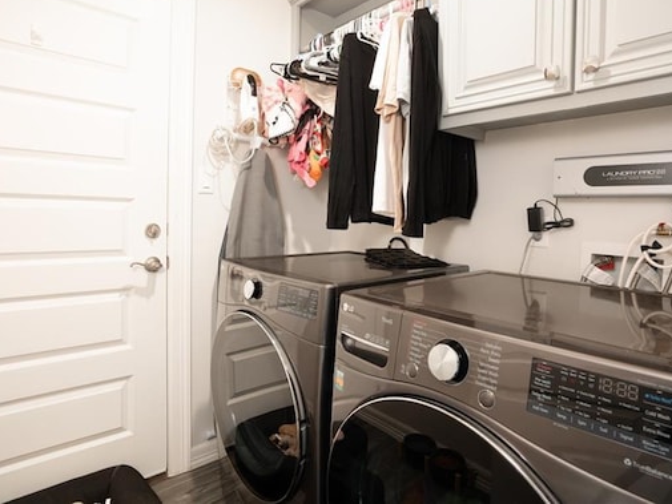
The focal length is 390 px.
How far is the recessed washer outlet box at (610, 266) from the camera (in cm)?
116.2
